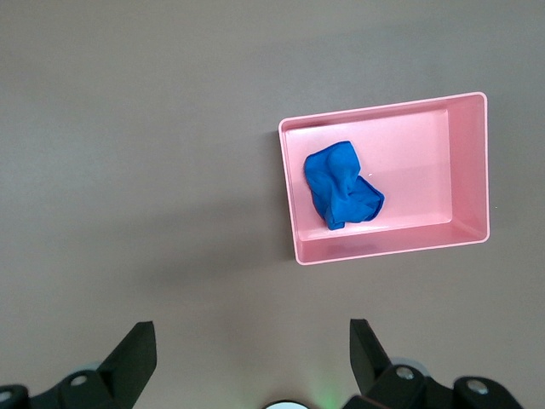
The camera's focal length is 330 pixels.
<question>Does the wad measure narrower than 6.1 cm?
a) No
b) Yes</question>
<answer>a</answer>
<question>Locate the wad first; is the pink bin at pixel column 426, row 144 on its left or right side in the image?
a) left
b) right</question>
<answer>b</answer>
